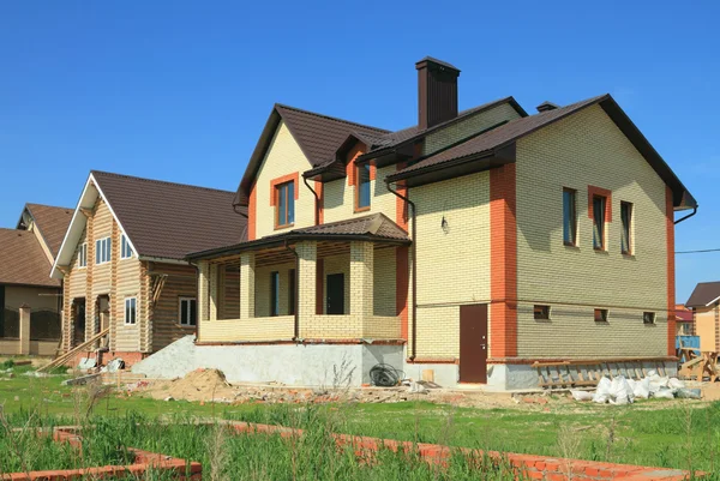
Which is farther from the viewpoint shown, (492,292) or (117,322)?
(117,322)

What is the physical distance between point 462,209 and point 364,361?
4599 mm

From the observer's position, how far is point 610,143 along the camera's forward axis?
76.9 ft

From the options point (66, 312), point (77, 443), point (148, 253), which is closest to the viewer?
point (77, 443)

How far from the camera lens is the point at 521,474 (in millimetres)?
6102

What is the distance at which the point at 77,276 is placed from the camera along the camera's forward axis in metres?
36.5

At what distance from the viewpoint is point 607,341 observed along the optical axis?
74.0 ft

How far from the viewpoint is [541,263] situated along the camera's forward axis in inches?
814

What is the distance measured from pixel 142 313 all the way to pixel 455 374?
15.0 meters

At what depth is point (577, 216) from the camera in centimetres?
2202

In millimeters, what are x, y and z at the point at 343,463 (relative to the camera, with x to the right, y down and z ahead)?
(-129, 1778, 6523)

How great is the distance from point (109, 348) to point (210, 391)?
563 inches

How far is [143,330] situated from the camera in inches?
1220

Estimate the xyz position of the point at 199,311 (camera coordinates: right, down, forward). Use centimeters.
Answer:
(-516, 228, 2639)

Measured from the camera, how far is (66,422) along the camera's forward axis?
8.97 metres

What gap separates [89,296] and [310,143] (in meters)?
14.5

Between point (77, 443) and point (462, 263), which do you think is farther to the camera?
point (462, 263)

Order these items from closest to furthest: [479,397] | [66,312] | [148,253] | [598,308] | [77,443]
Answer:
[77,443], [479,397], [598,308], [148,253], [66,312]

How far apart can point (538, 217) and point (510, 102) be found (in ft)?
17.8

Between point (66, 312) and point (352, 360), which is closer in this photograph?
point (352, 360)

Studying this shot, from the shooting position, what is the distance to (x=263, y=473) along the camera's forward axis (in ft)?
14.7

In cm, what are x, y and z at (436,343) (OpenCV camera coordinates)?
(197, 267, 2116)

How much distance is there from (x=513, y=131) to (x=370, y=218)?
4.59m
